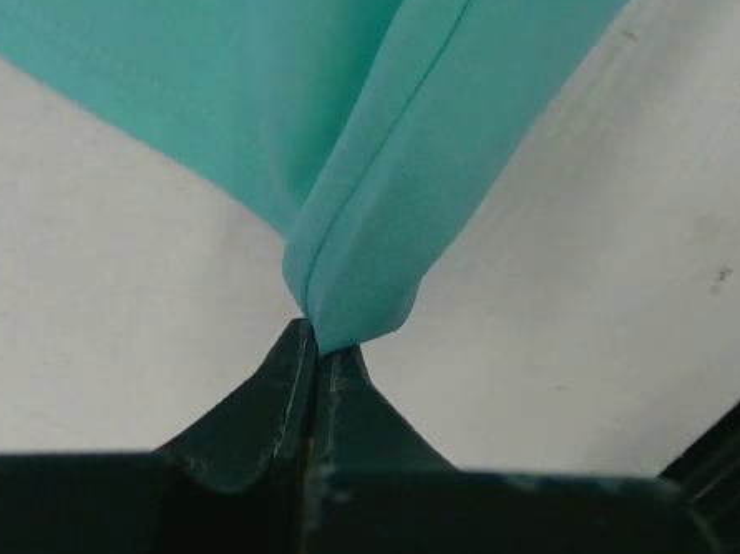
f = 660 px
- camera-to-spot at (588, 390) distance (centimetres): 20.8
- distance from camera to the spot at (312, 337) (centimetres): 13.1
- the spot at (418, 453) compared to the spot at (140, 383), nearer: spot at (418, 453)
